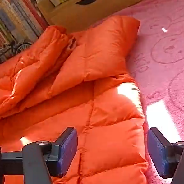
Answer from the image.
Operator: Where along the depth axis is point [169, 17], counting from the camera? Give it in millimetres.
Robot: 362
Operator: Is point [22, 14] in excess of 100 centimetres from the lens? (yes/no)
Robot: no
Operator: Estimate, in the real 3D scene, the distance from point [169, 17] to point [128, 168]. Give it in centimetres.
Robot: 28.6
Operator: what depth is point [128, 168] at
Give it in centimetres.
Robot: 16.6
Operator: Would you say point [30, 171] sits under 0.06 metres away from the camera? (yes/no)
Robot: no
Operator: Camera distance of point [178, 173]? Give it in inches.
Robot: 2.8
